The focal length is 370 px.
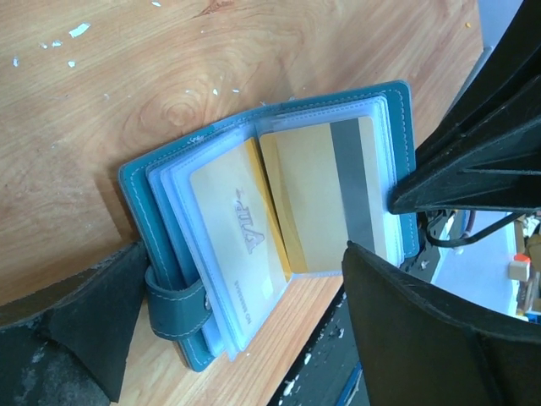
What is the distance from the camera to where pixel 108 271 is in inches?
4.04

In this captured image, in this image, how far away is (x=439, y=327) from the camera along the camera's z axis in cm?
7.6

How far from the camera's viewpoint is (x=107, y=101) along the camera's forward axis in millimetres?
138

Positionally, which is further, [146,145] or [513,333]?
[146,145]

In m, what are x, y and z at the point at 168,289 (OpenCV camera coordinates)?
(-0.041, 0.034, 0.143)

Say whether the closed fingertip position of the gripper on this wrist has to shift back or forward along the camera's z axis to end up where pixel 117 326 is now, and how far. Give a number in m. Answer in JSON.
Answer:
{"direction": "back", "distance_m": 0.041}

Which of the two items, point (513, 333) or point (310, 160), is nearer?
point (513, 333)

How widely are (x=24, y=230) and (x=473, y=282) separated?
0.589 m

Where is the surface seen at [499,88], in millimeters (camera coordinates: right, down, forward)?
(103, -52, 170)

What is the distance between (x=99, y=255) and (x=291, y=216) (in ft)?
0.317

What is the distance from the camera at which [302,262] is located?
8.08 inches

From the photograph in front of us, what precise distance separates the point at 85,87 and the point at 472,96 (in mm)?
169

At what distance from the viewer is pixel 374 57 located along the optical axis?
0.305 metres

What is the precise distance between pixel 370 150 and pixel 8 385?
15.6 cm

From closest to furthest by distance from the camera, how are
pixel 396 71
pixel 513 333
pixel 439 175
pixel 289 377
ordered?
pixel 513 333, pixel 439 175, pixel 289 377, pixel 396 71

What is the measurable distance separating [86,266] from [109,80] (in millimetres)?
72

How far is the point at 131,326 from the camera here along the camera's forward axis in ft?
0.399

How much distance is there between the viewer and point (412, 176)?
18.0 cm

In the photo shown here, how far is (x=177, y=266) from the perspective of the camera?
0.149 metres

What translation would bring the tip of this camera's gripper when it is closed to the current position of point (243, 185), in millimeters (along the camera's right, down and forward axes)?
(-3, -27, 24)

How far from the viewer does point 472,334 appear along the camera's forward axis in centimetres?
6.6

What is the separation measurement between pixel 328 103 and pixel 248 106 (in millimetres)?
46

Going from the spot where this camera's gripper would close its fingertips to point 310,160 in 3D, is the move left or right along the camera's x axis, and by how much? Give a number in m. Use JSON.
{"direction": "right", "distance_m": 0.029}

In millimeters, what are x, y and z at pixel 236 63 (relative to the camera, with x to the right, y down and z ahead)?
(-18, -73, 189)

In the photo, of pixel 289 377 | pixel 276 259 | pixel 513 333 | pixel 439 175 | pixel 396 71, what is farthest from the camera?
pixel 396 71

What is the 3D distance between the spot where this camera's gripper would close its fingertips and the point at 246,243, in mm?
26

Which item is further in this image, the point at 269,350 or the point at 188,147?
the point at 269,350
